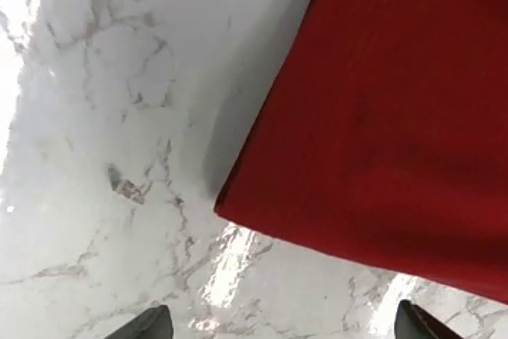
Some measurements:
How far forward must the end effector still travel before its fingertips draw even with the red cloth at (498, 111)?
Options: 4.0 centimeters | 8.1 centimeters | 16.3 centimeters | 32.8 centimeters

8.1 centimeters

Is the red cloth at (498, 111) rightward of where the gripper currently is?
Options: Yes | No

Yes

